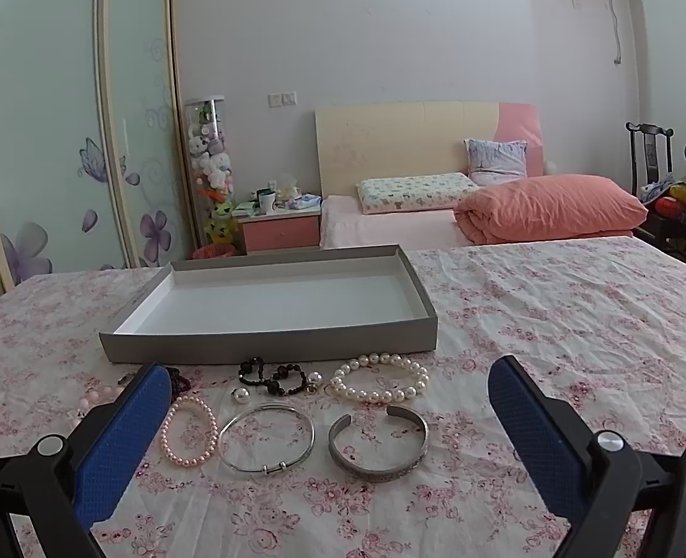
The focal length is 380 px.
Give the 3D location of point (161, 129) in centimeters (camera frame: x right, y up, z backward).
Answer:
(-106.7, 86.7, -194.8)

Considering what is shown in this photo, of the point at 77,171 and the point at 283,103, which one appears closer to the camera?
the point at 77,171

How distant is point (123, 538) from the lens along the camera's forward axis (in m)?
0.161

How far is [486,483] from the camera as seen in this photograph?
0.648ft

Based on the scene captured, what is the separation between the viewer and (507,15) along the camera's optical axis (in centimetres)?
196.1

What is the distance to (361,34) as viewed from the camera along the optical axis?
2028 millimetres

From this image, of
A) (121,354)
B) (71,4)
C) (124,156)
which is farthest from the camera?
(124,156)

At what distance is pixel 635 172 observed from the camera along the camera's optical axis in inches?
73.61

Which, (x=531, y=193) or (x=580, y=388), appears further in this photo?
(x=531, y=193)

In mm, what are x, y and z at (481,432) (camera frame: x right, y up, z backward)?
(96, -107, -238)

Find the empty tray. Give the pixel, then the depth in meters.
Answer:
[270,340], 0.322 meters

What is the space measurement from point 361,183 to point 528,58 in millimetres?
1501

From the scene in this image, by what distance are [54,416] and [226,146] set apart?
228.3 centimetres

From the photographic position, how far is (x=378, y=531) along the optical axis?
17.8cm

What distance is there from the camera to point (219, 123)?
2073 millimetres

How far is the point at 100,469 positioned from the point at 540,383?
11.79 inches

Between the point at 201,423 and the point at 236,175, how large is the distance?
2288mm

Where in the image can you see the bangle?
[267, 437]

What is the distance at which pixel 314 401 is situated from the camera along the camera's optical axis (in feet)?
0.943
